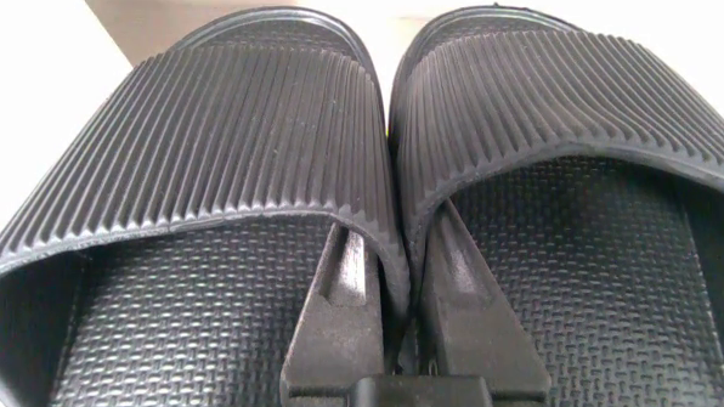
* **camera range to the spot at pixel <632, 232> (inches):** 5.7
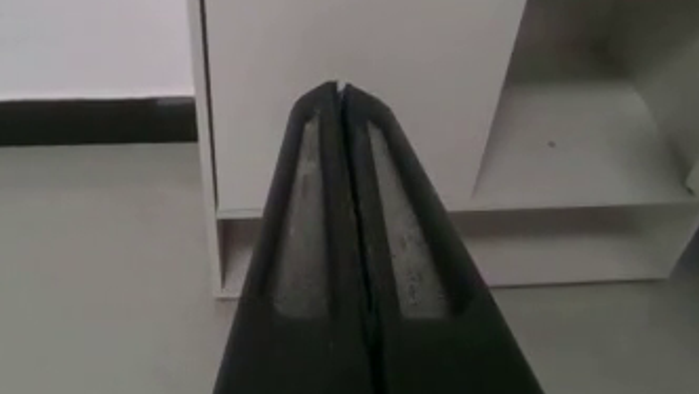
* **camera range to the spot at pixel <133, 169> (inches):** 29.3
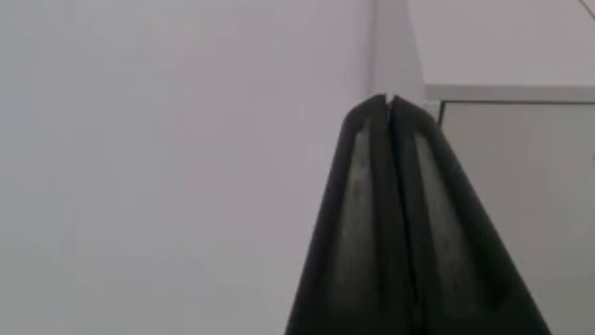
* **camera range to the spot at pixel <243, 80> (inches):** 22.2
